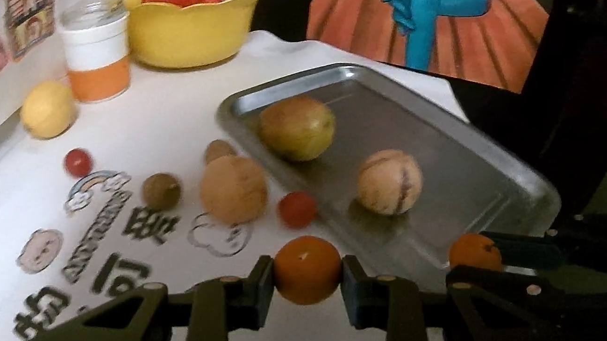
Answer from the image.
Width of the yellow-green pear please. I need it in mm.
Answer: 63 millimeters
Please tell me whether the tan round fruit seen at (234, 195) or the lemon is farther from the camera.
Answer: the lemon
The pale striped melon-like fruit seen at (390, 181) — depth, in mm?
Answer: 226 millimeters
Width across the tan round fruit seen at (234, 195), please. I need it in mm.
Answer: 44 millimeters
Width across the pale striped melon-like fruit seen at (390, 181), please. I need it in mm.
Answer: 46 millimeters
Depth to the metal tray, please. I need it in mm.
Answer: 289 millimeters
